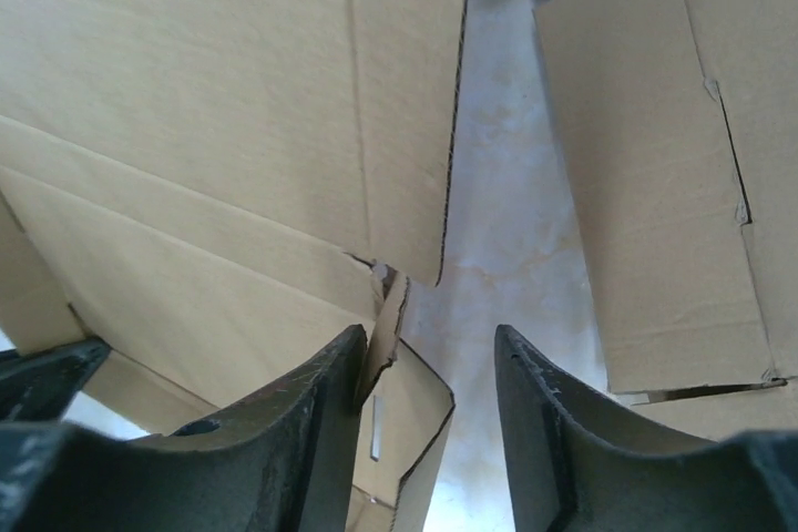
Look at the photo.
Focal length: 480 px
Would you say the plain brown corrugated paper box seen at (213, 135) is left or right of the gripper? left
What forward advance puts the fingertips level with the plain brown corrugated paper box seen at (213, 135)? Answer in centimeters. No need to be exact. 4
